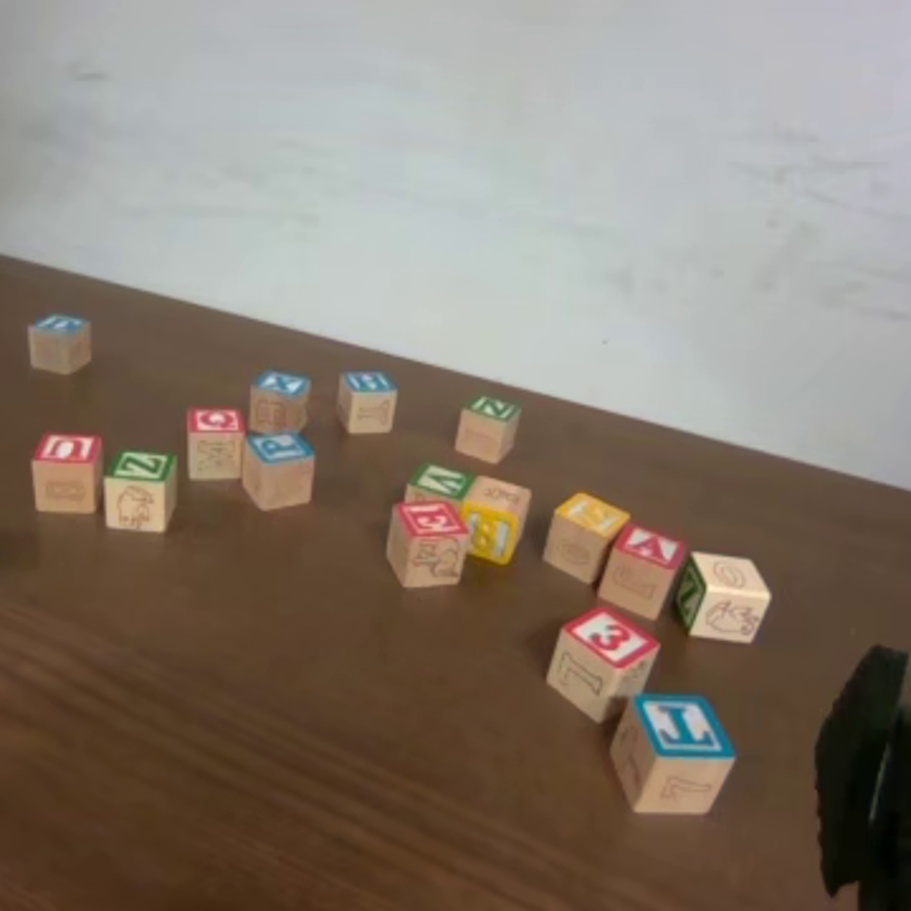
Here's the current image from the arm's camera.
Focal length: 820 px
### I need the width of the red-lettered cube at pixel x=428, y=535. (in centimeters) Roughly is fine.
about 4 centimeters

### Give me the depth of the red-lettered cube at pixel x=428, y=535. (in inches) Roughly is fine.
about 15 inches

